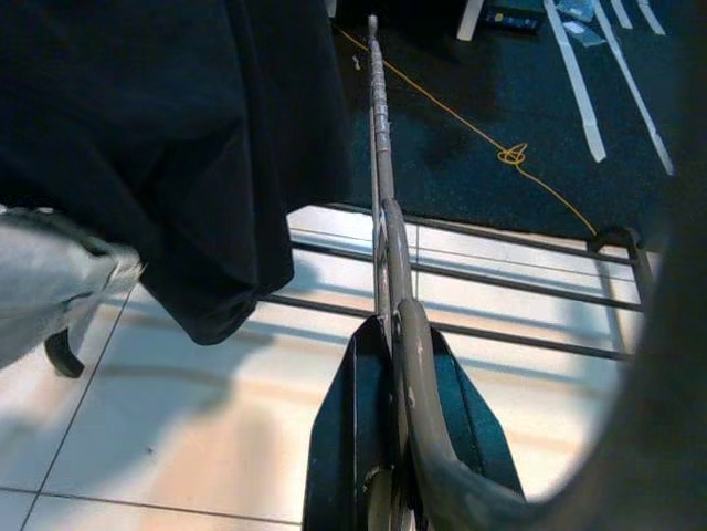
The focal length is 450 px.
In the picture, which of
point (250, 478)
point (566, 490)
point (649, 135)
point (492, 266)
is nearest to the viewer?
point (566, 490)

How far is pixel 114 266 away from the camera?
0.292 m

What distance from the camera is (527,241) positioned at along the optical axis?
997mm

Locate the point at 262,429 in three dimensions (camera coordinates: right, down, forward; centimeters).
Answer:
(-14.8, 27.8, 74.2)

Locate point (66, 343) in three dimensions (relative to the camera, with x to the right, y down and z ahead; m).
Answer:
(-0.443, 0.128, 0.698)

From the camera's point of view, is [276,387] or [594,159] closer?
[276,387]

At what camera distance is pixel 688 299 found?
0.067 metres

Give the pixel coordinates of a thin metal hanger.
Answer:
(381,166)

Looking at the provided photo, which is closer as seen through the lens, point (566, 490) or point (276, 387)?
point (566, 490)

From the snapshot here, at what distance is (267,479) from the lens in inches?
27.84

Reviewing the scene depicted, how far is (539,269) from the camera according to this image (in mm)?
993

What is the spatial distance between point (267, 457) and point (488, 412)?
72.2 centimetres

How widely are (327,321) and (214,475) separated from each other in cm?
31.5

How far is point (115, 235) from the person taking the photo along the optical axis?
29.3cm

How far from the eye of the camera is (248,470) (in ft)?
2.334

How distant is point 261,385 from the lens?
78.1 centimetres

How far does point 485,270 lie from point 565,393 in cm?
28.7

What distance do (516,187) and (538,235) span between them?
0.144 metres
